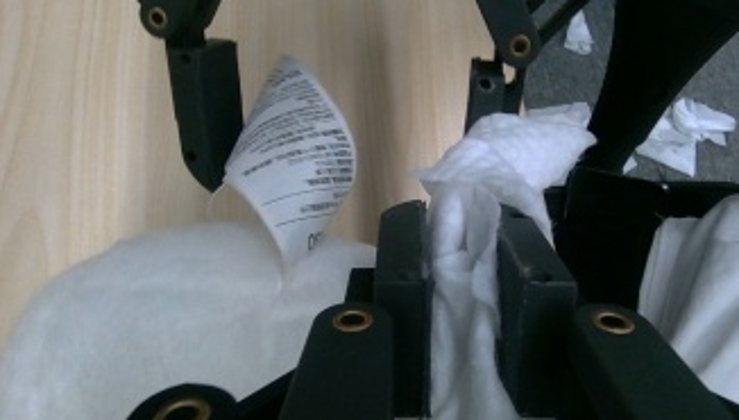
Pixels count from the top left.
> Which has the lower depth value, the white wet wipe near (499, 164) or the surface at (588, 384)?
the surface at (588, 384)
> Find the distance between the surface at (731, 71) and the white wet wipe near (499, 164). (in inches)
about 51.0 in
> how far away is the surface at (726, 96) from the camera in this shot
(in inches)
about 40.8 in
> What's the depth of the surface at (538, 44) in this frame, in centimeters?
about 11.7 cm
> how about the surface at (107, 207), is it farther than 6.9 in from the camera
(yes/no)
yes
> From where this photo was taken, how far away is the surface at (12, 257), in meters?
about 0.223 m
